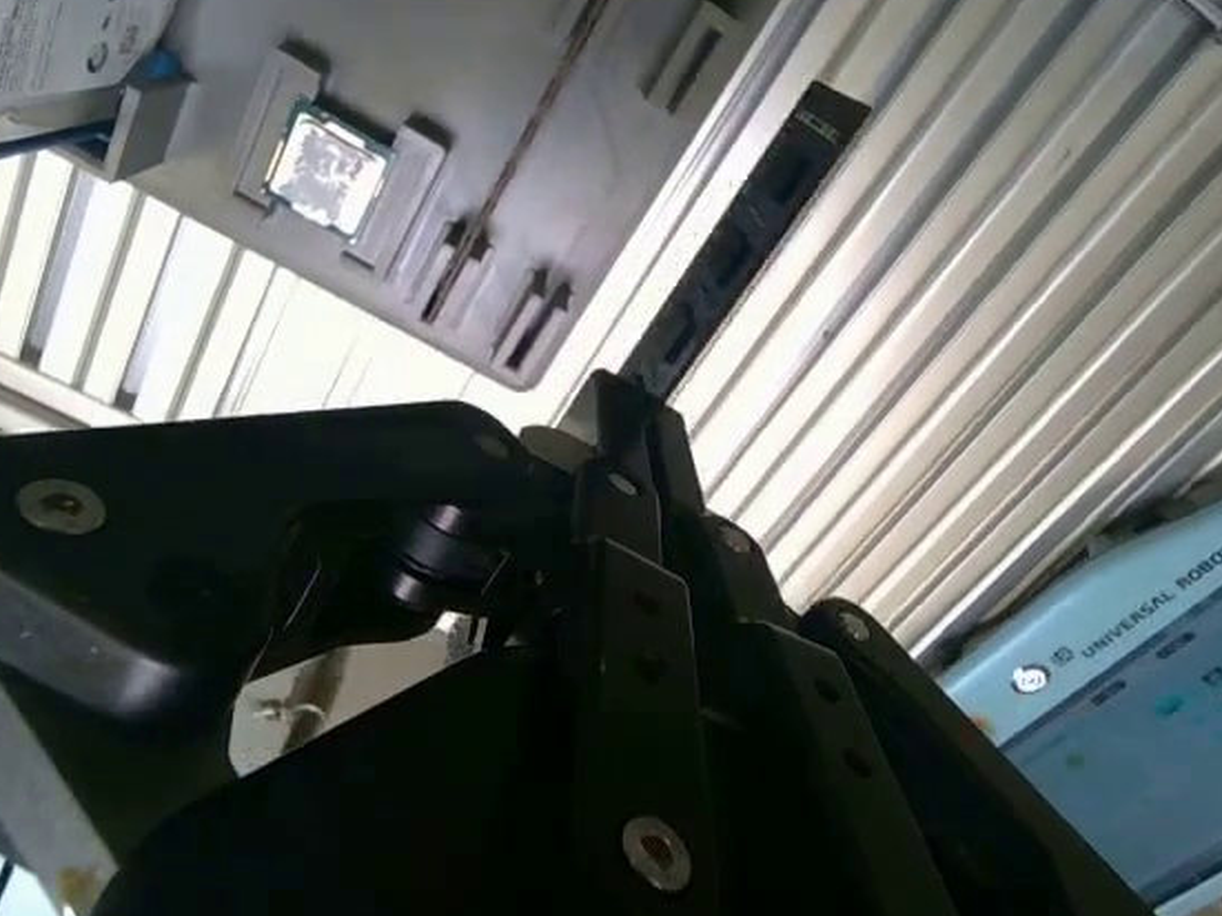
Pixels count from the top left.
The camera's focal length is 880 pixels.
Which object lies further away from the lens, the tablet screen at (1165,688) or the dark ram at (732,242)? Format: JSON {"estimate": "tablet screen"}
